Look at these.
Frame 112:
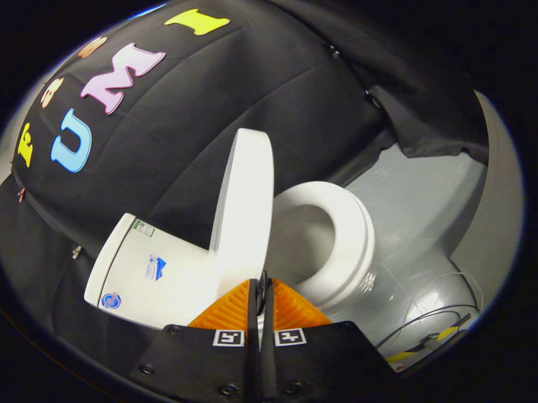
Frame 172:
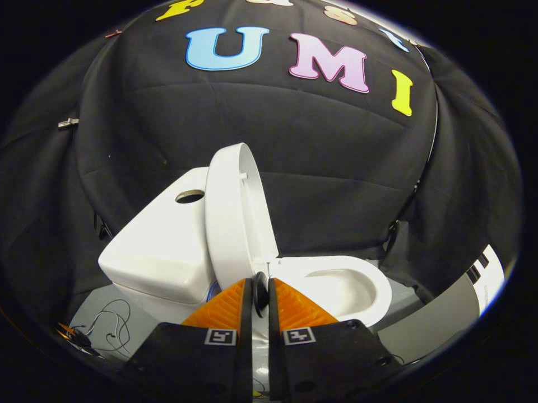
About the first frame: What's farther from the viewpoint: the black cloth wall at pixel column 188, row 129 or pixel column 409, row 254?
the black cloth wall at pixel column 188, row 129
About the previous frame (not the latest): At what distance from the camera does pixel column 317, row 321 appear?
0.078 m
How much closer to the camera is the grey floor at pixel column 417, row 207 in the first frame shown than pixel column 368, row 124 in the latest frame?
0.092 m
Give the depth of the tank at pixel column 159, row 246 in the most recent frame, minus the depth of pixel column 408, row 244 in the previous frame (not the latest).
-0.350 m
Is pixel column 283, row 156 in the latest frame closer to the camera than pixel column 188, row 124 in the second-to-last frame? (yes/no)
no
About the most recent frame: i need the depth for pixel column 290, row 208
0.794 m
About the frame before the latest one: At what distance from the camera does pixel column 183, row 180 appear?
0.672 m
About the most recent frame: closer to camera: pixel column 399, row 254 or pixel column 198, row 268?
pixel column 198, row 268
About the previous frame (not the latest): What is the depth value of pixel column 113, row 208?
0.648 m
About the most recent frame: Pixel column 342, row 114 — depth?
0.609 m
